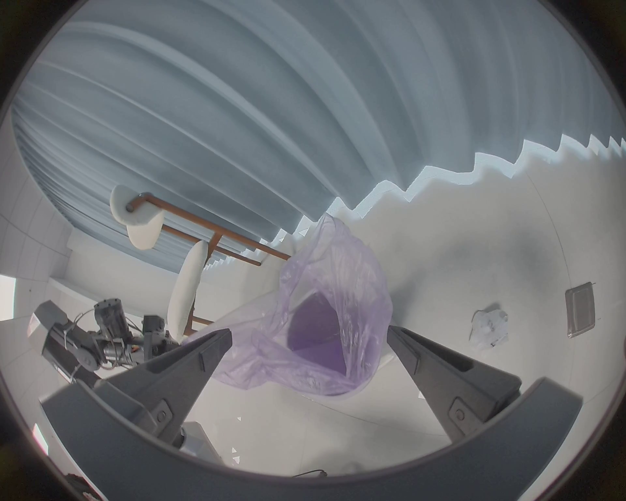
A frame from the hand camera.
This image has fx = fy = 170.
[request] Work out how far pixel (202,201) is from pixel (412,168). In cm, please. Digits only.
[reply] 89.7
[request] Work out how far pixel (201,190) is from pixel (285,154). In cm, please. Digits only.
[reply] 45.7
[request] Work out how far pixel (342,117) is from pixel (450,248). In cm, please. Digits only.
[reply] 47.3
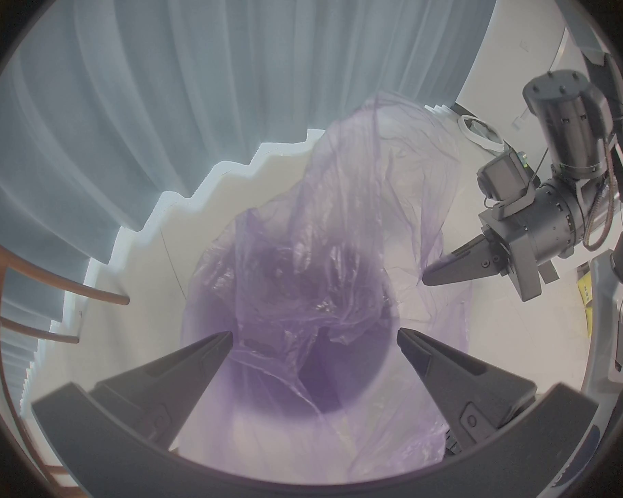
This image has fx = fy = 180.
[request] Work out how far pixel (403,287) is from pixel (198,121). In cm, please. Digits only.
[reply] 71.7
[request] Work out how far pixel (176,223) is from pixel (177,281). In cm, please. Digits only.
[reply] 18.6
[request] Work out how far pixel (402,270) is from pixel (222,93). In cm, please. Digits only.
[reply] 64.9
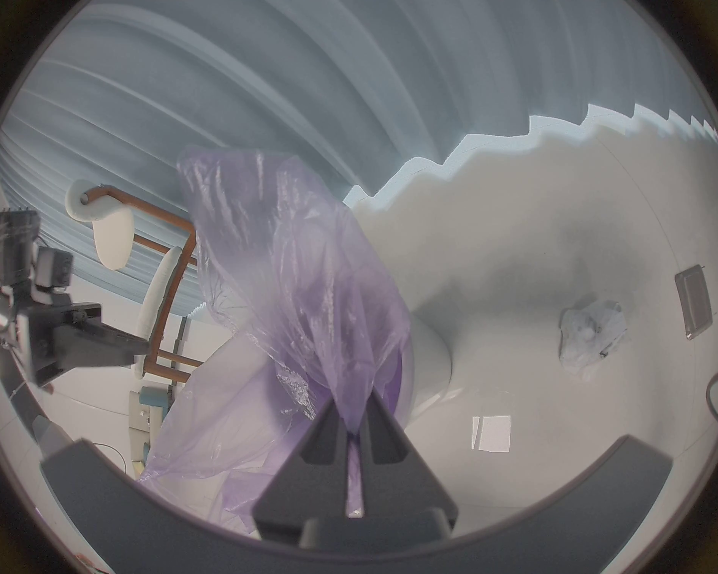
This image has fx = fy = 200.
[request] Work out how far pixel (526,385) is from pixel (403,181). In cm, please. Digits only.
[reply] 56.6
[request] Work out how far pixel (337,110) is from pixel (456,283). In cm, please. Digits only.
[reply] 45.7
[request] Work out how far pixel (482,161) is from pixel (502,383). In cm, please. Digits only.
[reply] 48.5
